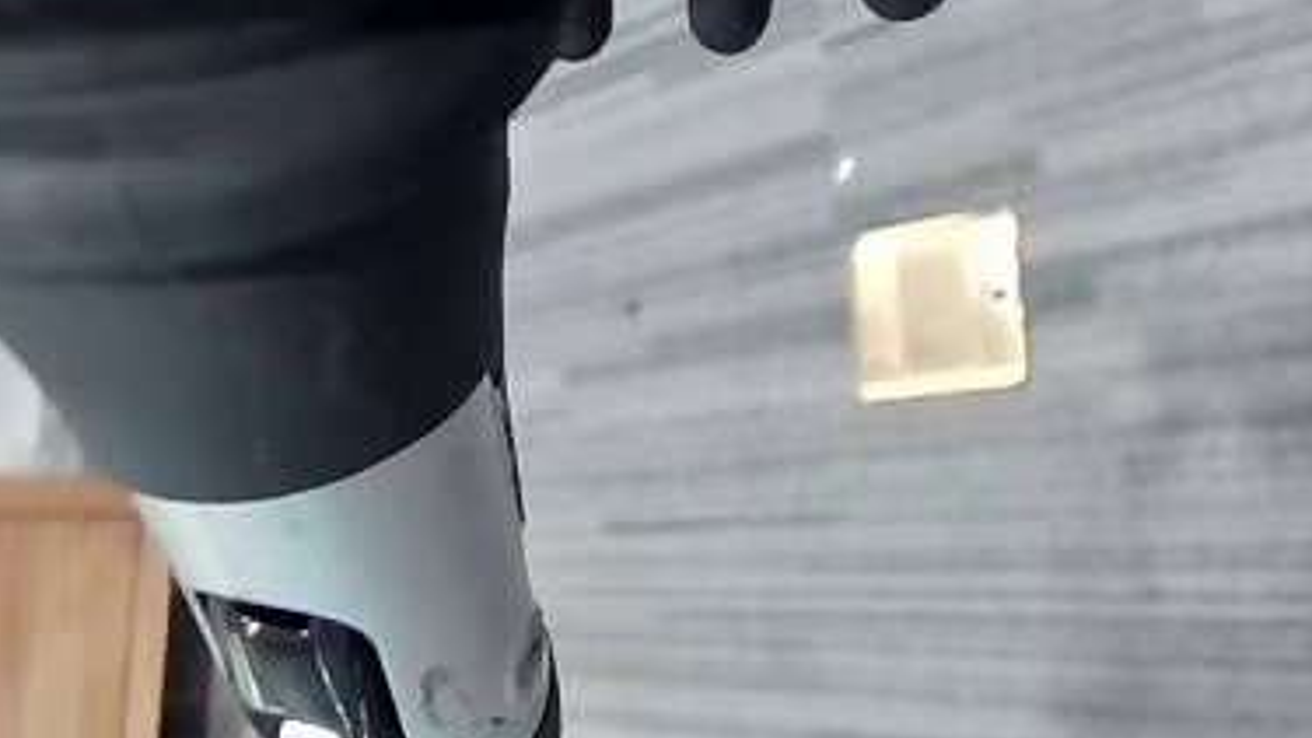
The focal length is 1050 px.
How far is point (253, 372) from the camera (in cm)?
7.3
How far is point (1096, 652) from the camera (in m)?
0.64
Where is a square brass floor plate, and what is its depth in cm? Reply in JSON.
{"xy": [935, 278], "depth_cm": 72.5}
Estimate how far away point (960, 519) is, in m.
0.70
